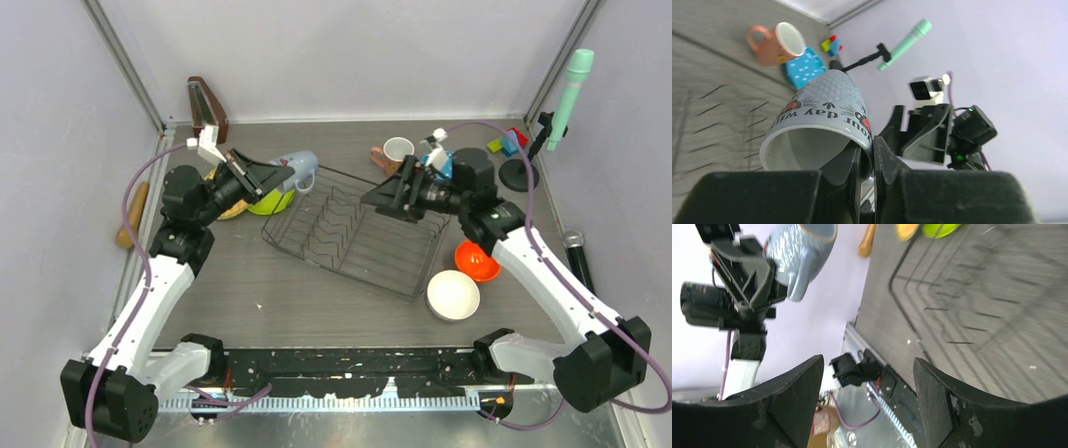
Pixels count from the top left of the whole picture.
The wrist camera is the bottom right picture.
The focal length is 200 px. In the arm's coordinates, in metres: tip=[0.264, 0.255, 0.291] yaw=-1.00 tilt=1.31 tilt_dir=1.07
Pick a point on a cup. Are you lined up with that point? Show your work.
Cup: pixel (800, 252)
Going straight down, the gripper lands at: (1038, 361)
Gap right in the picture ≈ -0.073 m
Gap up in the picture ≈ 0.110 m
Picture right, in the arm's axes = (cos(yaw), sin(yaw)) = (cos(-1.00), sin(-1.00)) = (0.540, -0.841)
Picture up, in the arm's axes = (-sin(yaw), cos(yaw)) = (0.841, 0.540)
Move = gap right × picture right + gap up × picture up = -0.073 × (0.540, -0.841) + 0.110 × (0.841, 0.540) = (0.053, 0.121) m
Goal = tip + move = (0.264, 0.255) + (0.053, 0.121) = (0.317, 0.376) m
Length of the move = √(0.053² + 0.121²) = 0.132 m
Lined up (within 0.02 m)? 0.132 ≥ 0.02, so no
